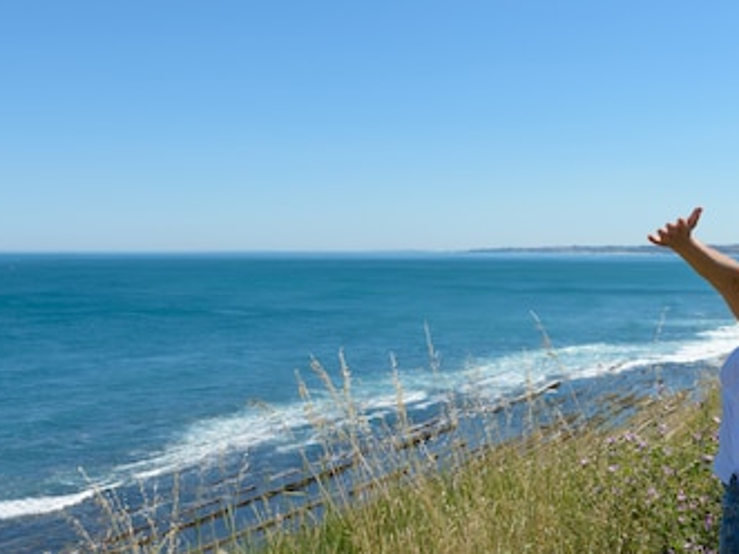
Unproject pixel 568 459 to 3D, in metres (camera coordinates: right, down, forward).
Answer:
(1.54, 1.41, 6.47)

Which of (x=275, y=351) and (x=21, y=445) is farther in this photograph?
(x=275, y=351)

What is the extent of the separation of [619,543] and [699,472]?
535 millimetres

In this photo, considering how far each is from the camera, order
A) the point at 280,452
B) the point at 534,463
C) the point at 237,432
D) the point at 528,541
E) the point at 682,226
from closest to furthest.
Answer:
the point at 682,226 → the point at 528,541 → the point at 534,463 → the point at 280,452 → the point at 237,432

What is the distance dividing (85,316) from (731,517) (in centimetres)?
6057

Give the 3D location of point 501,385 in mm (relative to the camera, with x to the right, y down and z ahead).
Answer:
(3079, 2532, 19741)

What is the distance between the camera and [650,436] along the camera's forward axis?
512 centimetres

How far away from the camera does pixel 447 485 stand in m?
6.74

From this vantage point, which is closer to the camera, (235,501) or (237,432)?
(235,501)

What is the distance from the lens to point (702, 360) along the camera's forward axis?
75.9 ft

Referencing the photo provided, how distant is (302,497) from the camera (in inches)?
388

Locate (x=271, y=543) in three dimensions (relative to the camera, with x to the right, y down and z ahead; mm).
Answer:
(-721, 2001, 6503)

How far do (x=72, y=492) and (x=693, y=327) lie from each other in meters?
31.3

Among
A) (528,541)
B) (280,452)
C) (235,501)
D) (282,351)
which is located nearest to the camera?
(528,541)

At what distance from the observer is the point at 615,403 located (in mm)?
12603

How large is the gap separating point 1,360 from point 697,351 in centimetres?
2643

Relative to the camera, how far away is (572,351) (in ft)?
96.0

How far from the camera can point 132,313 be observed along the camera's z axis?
61.7m

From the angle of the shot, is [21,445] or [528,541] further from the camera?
[21,445]

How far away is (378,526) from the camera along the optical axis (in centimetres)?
605

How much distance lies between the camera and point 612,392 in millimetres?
14990

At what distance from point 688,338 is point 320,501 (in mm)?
28399

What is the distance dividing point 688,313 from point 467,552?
50.1 meters
